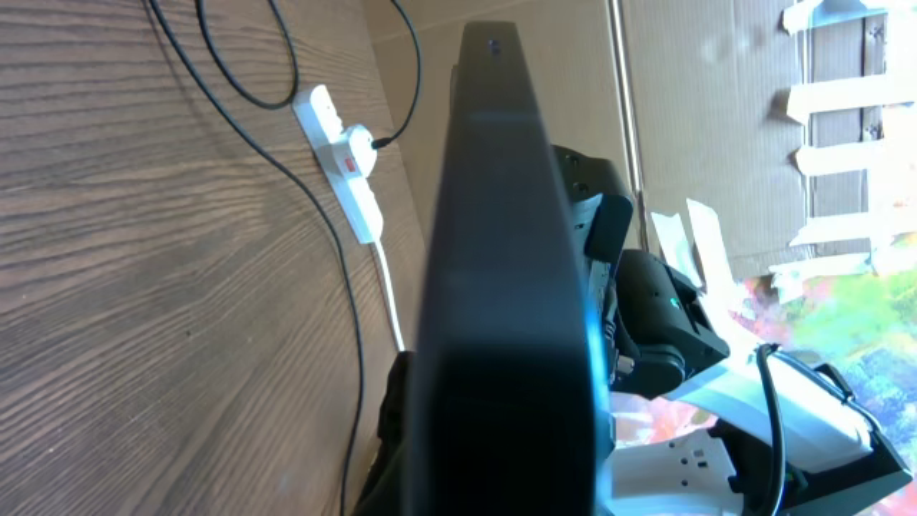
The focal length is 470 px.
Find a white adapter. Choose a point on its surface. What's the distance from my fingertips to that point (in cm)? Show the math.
Where the fingertips would meet: at (455, 423), depth ≈ 9.5 cm
White adapter: at (346, 152), depth ≈ 53.1 cm
Forward = object depth - fingertip depth = 53.1 - 9.5 = 43.6 cm
Right of the fingertips ≈ -12.9 cm
Down from the fingertips ≈ -15.5 cm
Straight-line distance = sqrt(forward^2 + right^2 + down^2) = sqrt(43.6^2 + (-12.9)^2 + (-15.5)^2) = 48.0 cm
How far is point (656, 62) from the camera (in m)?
0.816
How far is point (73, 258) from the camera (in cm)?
23.9
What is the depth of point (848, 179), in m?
0.837
